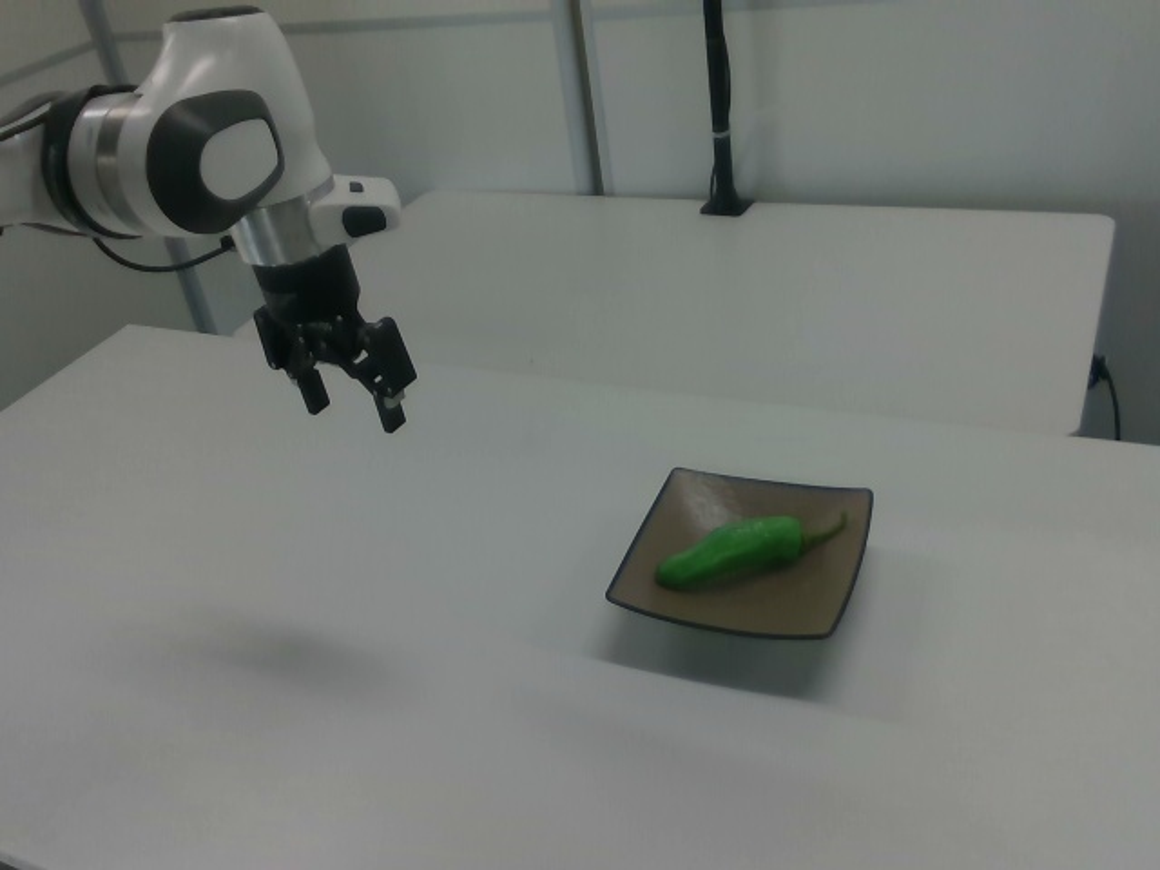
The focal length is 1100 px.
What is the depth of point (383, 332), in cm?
87.9
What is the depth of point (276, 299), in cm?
86.7
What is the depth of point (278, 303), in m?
0.87
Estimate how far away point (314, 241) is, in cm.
83.7
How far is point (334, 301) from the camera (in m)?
0.87
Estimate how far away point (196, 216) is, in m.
0.73
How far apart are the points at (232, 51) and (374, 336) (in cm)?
23.1
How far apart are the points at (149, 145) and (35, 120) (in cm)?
11.0
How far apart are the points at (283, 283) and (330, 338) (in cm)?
6.5
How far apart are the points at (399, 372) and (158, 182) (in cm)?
25.8
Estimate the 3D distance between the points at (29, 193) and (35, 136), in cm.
3.8
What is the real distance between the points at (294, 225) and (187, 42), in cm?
14.5
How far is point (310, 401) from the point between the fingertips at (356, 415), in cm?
4.5
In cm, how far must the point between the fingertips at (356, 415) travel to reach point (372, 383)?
7.2
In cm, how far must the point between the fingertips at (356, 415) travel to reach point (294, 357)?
7.4
